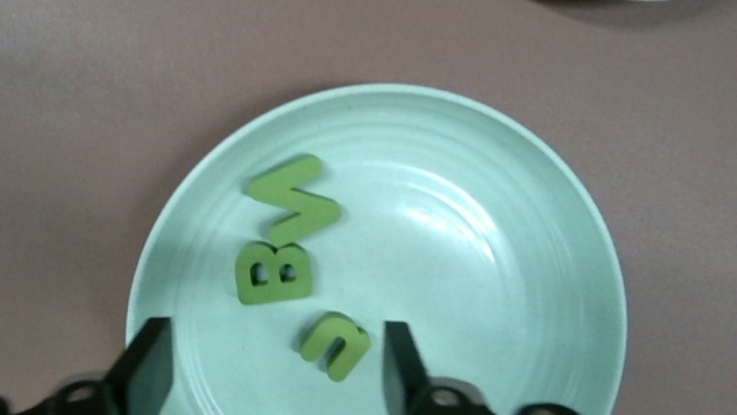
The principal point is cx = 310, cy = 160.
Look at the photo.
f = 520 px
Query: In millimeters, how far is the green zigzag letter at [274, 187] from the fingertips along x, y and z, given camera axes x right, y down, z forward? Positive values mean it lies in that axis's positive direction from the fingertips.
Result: (-4, -51, 48)
